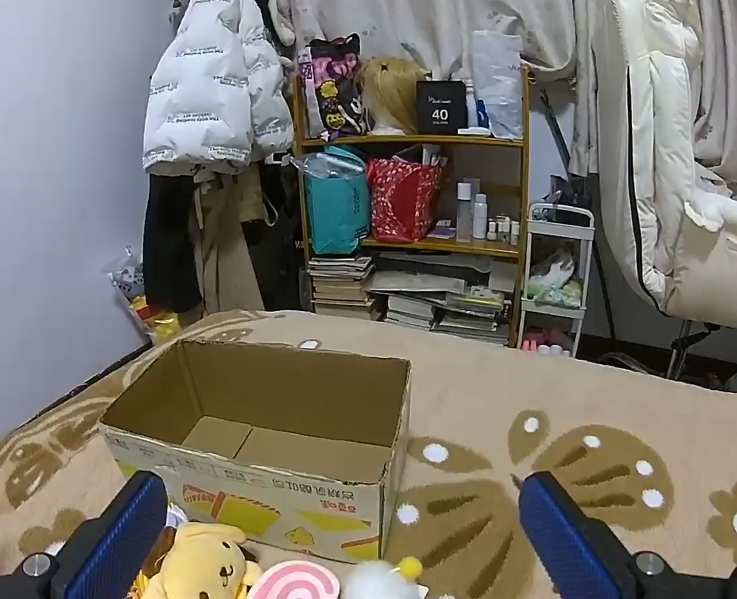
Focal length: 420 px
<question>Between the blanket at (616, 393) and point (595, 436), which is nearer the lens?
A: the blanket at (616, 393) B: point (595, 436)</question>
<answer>B: point (595, 436)</answer>
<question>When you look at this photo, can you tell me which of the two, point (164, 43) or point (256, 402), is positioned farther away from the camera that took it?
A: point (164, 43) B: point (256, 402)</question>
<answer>A: point (164, 43)</answer>
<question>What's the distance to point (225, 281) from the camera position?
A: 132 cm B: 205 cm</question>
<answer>A: 132 cm</answer>
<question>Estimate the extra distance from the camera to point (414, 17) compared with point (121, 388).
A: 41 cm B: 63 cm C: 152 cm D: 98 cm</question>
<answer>B: 63 cm</answer>
